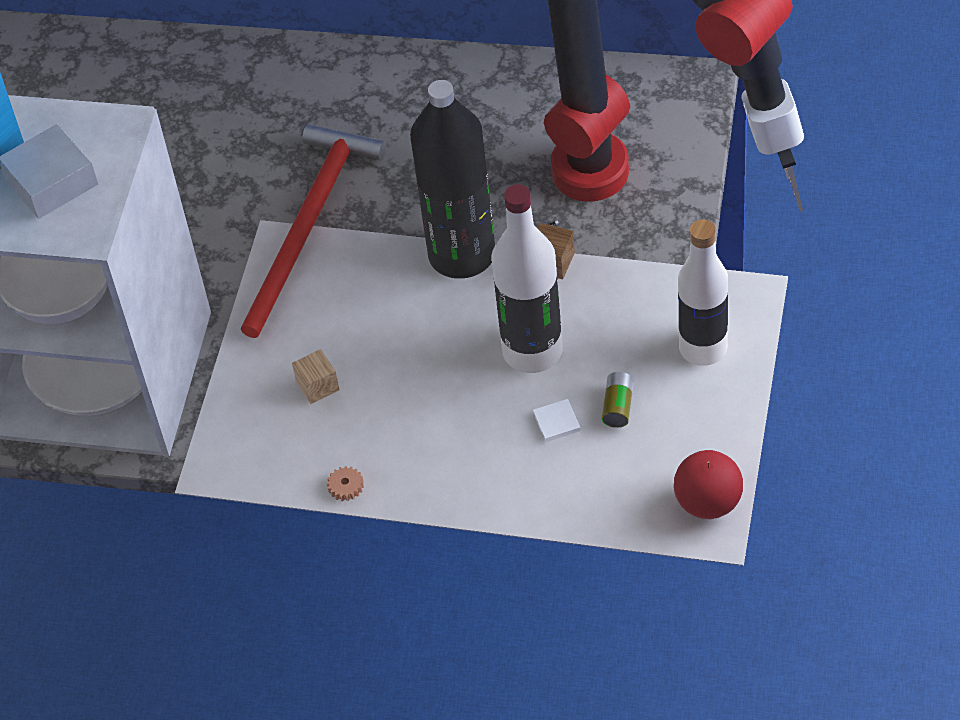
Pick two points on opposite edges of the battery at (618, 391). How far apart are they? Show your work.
True size ≈ 6.8 cm
Edges: (614, 427), (621, 372)
Size in pixels = √((621 - 614)² + (427 - 372)²) = 55 px
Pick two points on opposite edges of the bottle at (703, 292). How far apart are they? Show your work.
True size ≈ 5.8 cm
Edges: (678, 292), (727, 292)
Size in pixels = 727 - 678 = 49 px
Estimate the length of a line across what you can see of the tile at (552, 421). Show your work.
True size ≈ 4.5 cm
Edges: (539, 426), (574, 414)
Size in pixels = √((574 - 539)² + (426 - 414)²) = 37 px
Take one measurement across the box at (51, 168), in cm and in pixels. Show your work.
True size ≈ 8.6 cm
Edges: (15, 190), (81, 151)
Size in pixels = √((81 - 15)² + (190 - 151)²) = 77 px
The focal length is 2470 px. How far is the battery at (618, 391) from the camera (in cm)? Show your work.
Depth = focal length · true size / size in pixels = 2470 · 6.8 / 55 = 305.4 cm
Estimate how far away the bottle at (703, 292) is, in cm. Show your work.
Depth = focal length · true size / size in pixels = 2470 · 5.8 / 49 = 292.4 cm
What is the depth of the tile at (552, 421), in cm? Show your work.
Depth = focal length · true size / size in pixels = 2470 · 4.5 / 37 = 300.4 cm
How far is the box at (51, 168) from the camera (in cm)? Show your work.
Depth = focal length · true size / size in pixels = 2470 · 8.6 / 77 = 275.9 cm
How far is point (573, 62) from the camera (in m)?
3.037
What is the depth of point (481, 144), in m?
2.994
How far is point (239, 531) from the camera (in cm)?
399.3
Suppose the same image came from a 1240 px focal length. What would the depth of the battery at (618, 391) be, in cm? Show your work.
Depth = focal length · true size / size in pixels = 1240 · 6.8 / 55 = 153.3 cm
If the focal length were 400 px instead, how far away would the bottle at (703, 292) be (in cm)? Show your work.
Depth = focal length · true size / size in pixels = 400 · 5.8 / 49 = 47.3 cm
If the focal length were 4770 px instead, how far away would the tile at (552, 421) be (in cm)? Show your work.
Depth = focal length · true size / size in pixels = 4770 · 4.5 / 37 = 580.1 cm
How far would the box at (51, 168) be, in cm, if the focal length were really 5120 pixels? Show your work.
Depth = focal length · true size / size in pixels = 5120 · 8.6 / 77 = 571.8 cm
